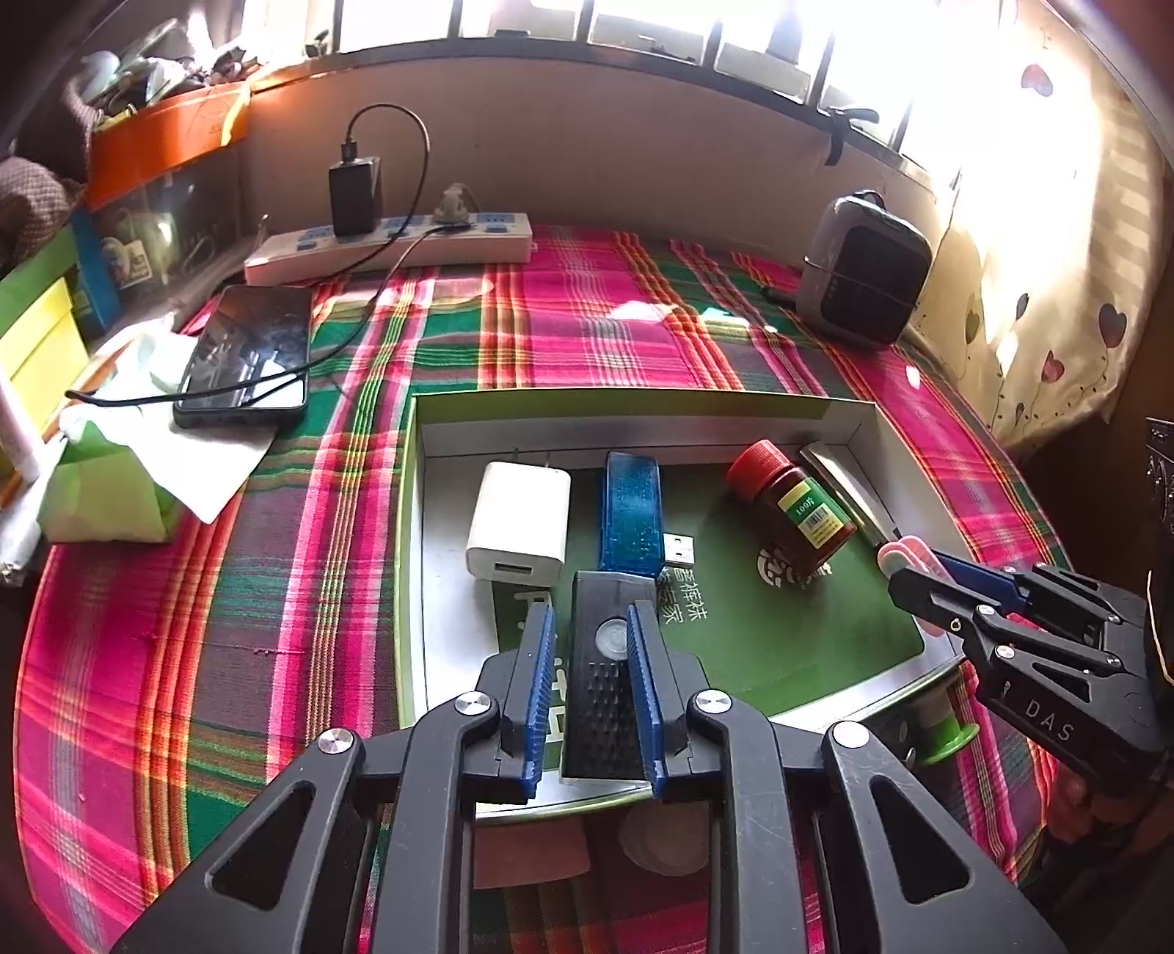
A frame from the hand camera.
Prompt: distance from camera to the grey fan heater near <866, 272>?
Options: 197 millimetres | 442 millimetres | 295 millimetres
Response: 295 millimetres

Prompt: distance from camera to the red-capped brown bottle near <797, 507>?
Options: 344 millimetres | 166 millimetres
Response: 166 millimetres

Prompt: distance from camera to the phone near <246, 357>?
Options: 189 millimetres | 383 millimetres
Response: 189 millimetres

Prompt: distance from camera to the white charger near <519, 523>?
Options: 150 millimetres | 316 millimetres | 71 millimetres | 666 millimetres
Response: 150 millimetres

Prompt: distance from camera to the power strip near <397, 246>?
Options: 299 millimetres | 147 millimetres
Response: 299 millimetres

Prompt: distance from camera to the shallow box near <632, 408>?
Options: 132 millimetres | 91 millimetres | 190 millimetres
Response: 190 millimetres

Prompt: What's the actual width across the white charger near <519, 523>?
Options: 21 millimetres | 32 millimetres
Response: 32 millimetres

